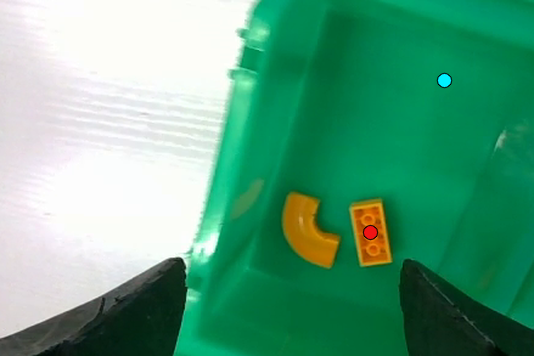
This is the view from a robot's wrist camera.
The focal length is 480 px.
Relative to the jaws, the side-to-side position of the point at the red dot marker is 0.037 meters right.
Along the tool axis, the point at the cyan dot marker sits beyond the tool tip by 0.113 meters.
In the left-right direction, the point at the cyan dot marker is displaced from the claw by 0.070 meters right.
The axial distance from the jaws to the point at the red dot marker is 0.070 meters.
